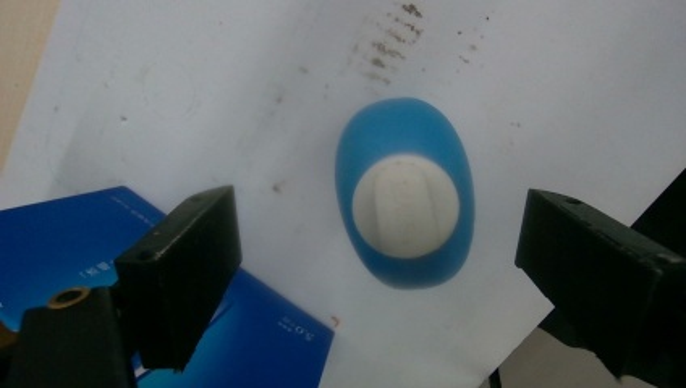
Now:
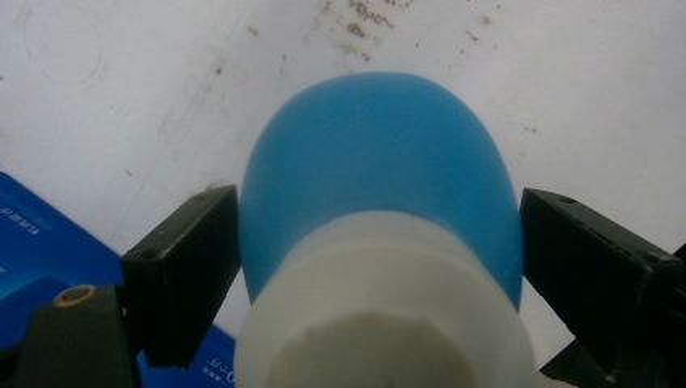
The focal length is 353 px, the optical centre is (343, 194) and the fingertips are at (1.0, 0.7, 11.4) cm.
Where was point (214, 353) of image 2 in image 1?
[283, 312]
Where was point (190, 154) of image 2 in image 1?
[259, 163]
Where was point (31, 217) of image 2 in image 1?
[149, 216]
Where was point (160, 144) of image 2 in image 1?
[238, 157]
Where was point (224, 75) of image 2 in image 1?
[283, 103]
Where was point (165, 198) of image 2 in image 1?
[242, 197]
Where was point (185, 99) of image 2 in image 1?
[254, 122]
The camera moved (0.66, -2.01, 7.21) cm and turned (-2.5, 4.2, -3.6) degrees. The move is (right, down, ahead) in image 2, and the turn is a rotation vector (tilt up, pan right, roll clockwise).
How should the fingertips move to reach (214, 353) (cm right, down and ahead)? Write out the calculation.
Match in image 1: (283, 312)
Lens distortion: small
Corrected for the turn = (283, 312) rotated by (2.5, -4.2, 3.6) degrees = (250, 292)
Parallax in y = 292 - 353 = -61 px
Pixels from centre = 292 - 194 = 98 px
Depth = (focal length · move down - pixels from centre · move ahead) / parallax = (353 · (-2.01) - 98 · 7.21) / (-61) = (-709.53 - 706.58) / (-61) = -1416.11 / (-61) = 23.2 cm
Right of the camera = (x - centre x) · depth / focal length = (214 - 343) · 23.2 / 353 = -8.5 cm
Down from the camera = (y - centre y) · depth / focal length = (353 - 194) · 23.2 / 353 = 10.4 cm
Offset = (right, down, depth) - fingertips = (-8.5, 10.4, 23.2) - (1.0, 0.7, 11.4) = (-9.5, 9.7, 11.8) cm
Is that point where the fingertips would close? no
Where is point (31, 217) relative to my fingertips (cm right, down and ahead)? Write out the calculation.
Match in image 1: (149, 216)
Lens distortion: small
Corrected for the turn = (149, 216) rotated by (2.5, -4.2, 3.6) degrees = (113, 188)
Parallax in x = 113 - 31 = 82 px
Pixels from centre = 113 - 343 = -230 px
Depth = (focal length · move right - pixels from centre · move ahead) / parallax = (353 · 0.66 - (-230) · 7.21) / 82 = (232.98 - (-1658.3)) / 82 = 1891.28 / 82 = 23.1 cm
Right of the camera ≈ -20.7 cm
Down from the camera ≈ 1.5 cm
Offset = (right, down, depth) - fingertips = (-20.7, 1.5, 23.1) - (1.0, 0.7, 11.4) = (-21.7, 0.8, 11.7) cm
Is that point where the fingertips would close? no
